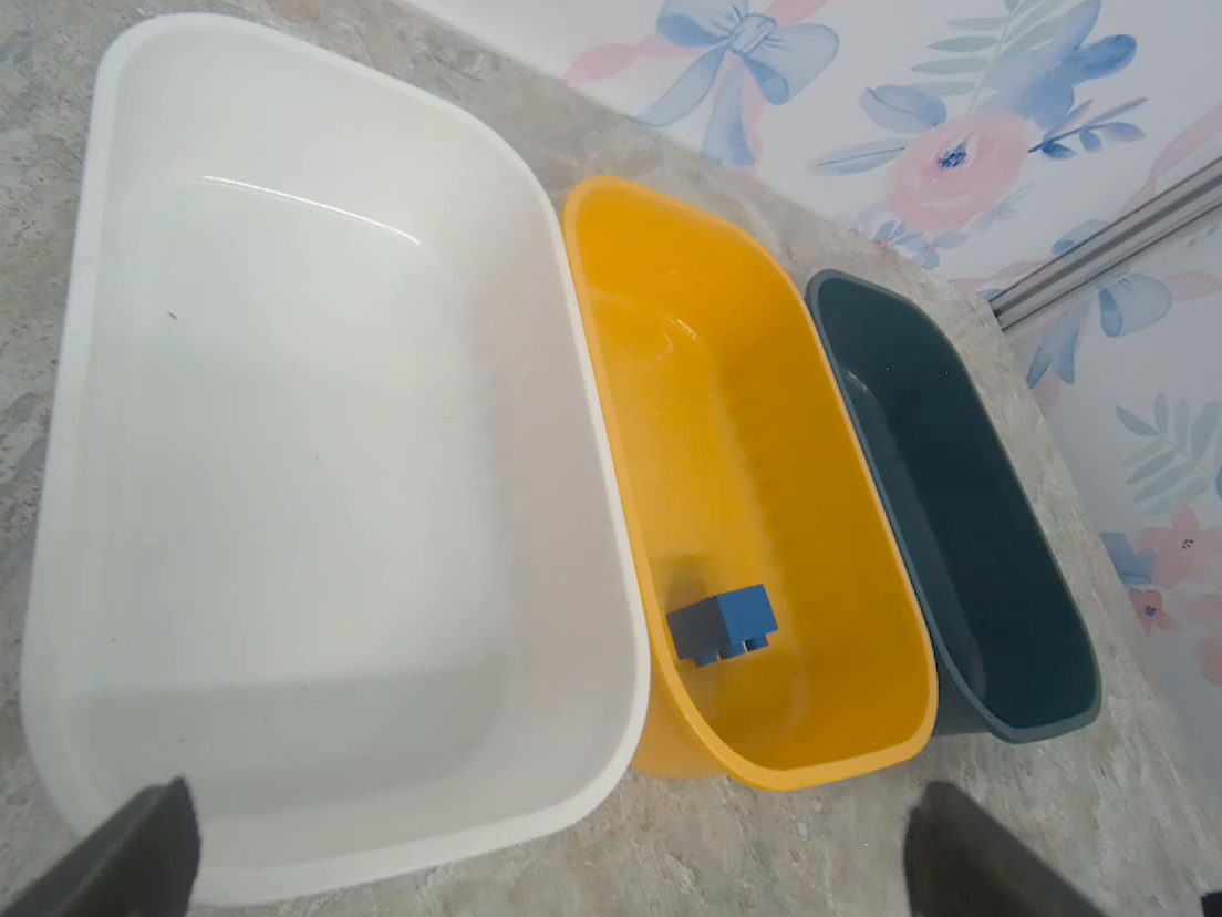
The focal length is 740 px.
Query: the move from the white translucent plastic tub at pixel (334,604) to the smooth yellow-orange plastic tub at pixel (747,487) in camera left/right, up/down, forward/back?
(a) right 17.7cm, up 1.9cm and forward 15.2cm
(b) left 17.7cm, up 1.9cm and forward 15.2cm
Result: a
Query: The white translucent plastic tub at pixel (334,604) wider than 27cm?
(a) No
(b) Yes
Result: a
